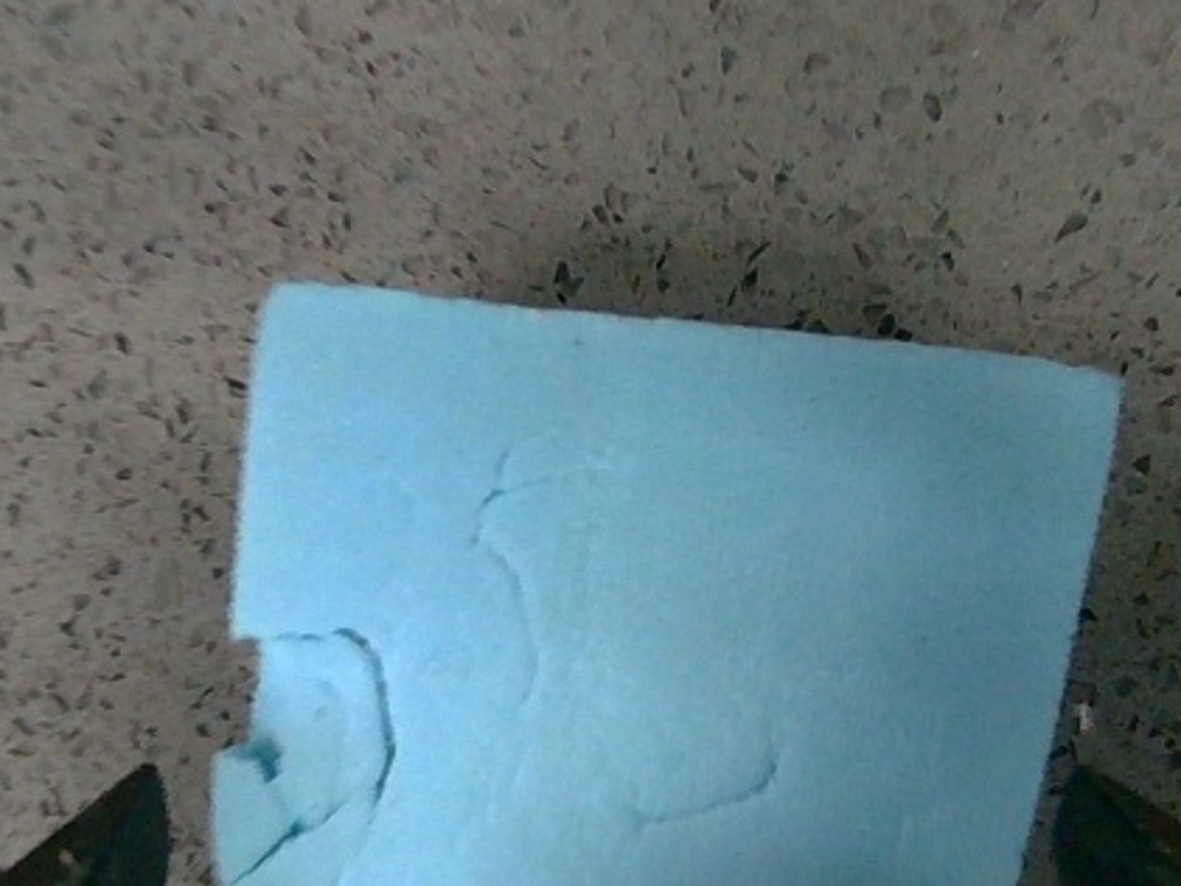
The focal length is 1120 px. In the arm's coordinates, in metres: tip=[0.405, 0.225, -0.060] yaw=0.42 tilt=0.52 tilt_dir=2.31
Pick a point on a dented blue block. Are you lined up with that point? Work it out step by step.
Dented blue block: pixel (660, 629)
Where the gripper would land: (586, 796)
Gap right in the picture: about 0.007 m
Gap up in the picture: about 0.018 m
Picture right, in the arm's axes = (cos(yaw), sin(yaw)) = (cos(0.42), sin(0.42)) = (0.913, 0.408)
Picture up, in the arm's axes = (-sin(yaw), cos(yaw)) = (-0.408, 0.913)
Move = gap right * picture right + gap up * picture up = 0.007 * (0.913, 0.408) + 0.018 * (-0.408, 0.913) = (-0.001, 0.019) m
Target = tip + move = (0.405, 0.225) + (-0.001, 0.019) = (0.404, 0.244) m
Length of the move = sqrt((-0.001)^2 + 0.019^2) = 0.019 m
Lined up (within 0.02 m)? 0.019 < 0.02, so yes
